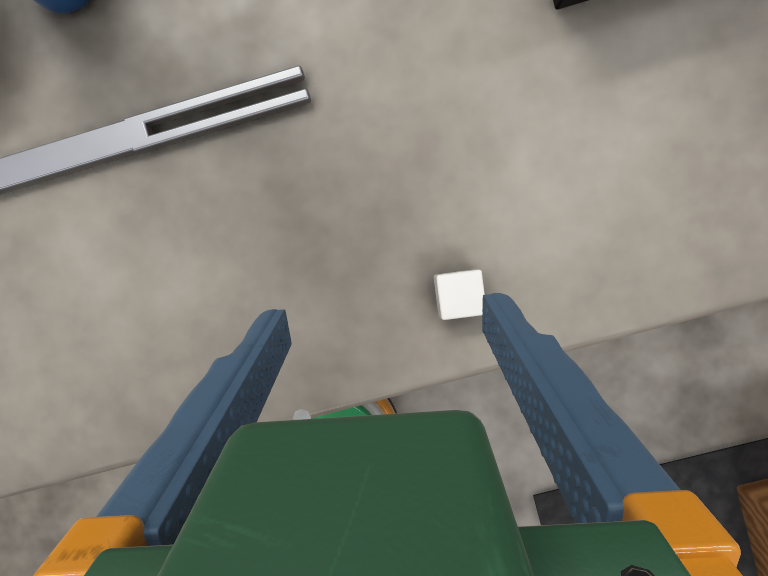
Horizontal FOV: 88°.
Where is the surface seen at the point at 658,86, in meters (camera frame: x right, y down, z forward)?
(0.186, -0.136, 0.271)

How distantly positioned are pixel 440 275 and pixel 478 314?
0.035 metres

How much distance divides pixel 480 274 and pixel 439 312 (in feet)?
0.122

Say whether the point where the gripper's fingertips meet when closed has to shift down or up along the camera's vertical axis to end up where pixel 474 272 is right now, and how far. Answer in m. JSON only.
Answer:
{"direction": "up", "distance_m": 0.023}

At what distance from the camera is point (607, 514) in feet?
0.234

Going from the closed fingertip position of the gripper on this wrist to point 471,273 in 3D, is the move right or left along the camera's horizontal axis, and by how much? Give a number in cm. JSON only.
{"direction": "right", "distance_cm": 5.6}

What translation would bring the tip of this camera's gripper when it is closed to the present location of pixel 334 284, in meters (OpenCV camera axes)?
(-0.036, -0.016, 0.117)

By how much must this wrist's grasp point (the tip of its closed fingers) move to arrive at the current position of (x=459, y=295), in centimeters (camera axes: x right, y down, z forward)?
(4.9, -0.8, 9.2)

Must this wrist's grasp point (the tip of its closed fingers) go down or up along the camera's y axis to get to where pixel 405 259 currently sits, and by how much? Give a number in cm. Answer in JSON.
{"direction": "up", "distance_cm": 3.3}

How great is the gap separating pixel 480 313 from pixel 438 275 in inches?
1.45

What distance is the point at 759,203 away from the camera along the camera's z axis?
272 mm

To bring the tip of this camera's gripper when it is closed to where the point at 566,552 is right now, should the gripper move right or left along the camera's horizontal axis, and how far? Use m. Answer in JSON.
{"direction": "right", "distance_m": 0.024}

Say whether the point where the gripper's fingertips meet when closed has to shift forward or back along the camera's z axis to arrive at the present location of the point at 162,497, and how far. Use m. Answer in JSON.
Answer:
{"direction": "back", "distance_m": 0.088}

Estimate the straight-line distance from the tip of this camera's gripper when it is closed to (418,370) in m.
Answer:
0.128

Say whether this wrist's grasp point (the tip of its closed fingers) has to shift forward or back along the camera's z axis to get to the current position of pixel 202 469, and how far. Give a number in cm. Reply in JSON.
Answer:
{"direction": "back", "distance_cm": 7.7}

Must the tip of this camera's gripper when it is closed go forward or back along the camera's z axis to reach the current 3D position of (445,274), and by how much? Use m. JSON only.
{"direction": "forward", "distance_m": 0.093}

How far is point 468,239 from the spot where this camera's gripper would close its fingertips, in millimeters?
135

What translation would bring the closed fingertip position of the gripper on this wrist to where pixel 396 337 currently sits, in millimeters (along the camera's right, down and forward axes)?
(9, 22, 117)

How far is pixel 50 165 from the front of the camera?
28.1 cm

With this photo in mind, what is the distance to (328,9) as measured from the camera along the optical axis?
276 mm
